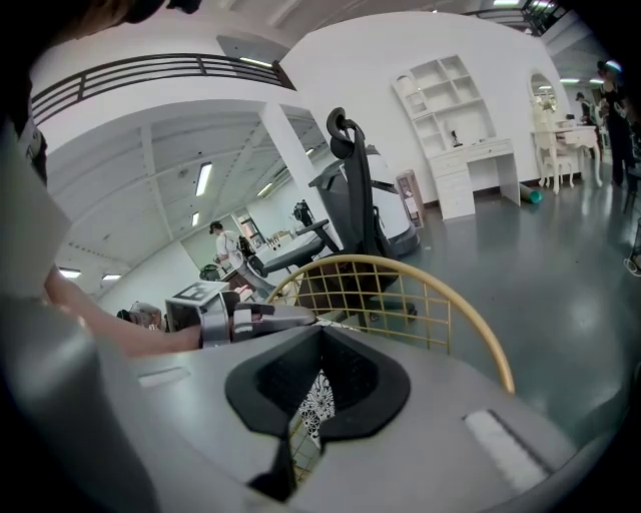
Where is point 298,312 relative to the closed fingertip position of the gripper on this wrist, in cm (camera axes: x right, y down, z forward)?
(-2.4, 2.2, 7.8)

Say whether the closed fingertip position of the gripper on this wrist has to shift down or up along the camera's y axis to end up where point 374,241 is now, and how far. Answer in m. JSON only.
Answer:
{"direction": "up", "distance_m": 0.097}

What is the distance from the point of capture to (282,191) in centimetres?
465.1

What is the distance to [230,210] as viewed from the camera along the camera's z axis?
15.109 ft

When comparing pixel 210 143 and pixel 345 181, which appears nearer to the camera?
pixel 345 181

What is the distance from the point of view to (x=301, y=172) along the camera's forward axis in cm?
174.1

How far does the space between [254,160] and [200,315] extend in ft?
14.25

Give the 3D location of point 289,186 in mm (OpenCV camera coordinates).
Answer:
(-1055, -2096, 4501)

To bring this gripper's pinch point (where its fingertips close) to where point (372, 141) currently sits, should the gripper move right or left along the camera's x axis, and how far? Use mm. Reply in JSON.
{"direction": "right", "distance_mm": 716}

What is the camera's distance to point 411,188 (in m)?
1.45

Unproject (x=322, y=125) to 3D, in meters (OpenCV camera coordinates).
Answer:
(-0.023, -2.137, 2.100)

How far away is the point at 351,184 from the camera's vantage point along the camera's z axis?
0.73 m

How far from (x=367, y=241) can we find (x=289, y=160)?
1.73 metres

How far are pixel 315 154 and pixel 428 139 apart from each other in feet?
12.85

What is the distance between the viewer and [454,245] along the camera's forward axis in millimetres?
1057

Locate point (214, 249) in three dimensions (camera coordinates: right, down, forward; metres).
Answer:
(-4.041, -0.117, 4.940)

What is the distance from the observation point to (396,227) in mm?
1240

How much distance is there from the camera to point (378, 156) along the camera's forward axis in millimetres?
1101

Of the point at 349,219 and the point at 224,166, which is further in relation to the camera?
the point at 224,166

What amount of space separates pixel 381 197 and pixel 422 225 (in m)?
0.83

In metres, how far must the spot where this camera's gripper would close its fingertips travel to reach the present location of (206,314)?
0.09

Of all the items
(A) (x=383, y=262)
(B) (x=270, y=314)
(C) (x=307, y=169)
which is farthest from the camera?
(C) (x=307, y=169)

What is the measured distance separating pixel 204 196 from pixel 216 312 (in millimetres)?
4938

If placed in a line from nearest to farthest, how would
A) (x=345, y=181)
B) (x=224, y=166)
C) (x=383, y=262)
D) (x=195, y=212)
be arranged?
(x=383, y=262) → (x=345, y=181) → (x=224, y=166) → (x=195, y=212)

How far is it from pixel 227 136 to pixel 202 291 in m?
3.06

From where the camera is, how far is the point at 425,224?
159.5 cm

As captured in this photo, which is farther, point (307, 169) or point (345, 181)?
point (307, 169)
